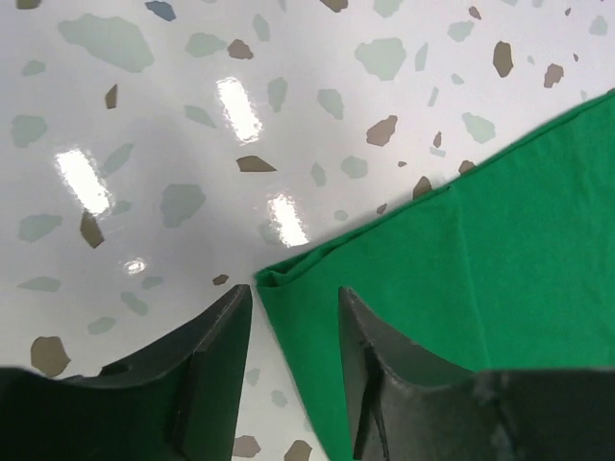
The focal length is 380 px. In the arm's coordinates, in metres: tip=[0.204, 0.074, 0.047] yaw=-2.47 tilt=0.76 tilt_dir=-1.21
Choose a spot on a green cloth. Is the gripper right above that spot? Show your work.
Green cloth: pixel (492, 269)
Where the gripper would land: (273, 273)
Offset right in the image ≈ 0.134 m
Offset up in the image ≈ -0.006 m
Image right, in the arm's axes = (cos(yaw), sin(yaw)) = (cos(-2.47), sin(-2.47)) = (-0.783, -0.622)
Image up, in the arm's axes = (-sin(yaw), cos(yaw)) = (0.622, -0.783)
Move = offset right × image right + offset up × image up = 0.134 × (-0.783, -0.622) + (-0.006) × (0.622, -0.783) = (-0.109, -0.079) m
Target = tip + move = (0.204, 0.074) + (-0.109, -0.079) = (0.095, -0.005) m
Length of the move = √((-0.109)² + (-0.079)²) = 0.135 m
Lined up (within 0.02 m)? 0.135 ≥ 0.02, so no
